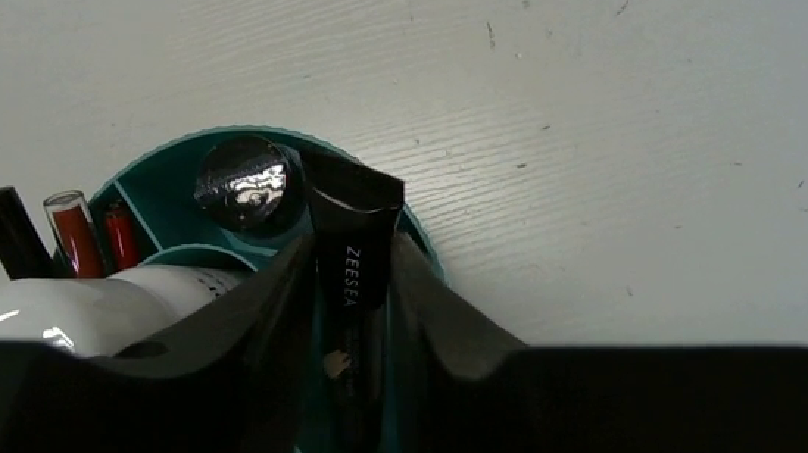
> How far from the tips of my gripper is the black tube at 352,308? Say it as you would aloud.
two centimetres
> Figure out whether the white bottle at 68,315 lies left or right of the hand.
left
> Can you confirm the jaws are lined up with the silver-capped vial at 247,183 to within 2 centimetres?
no
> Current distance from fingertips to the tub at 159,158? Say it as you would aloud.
ten centimetres
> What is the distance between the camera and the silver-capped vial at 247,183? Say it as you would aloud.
seventeen centimetres
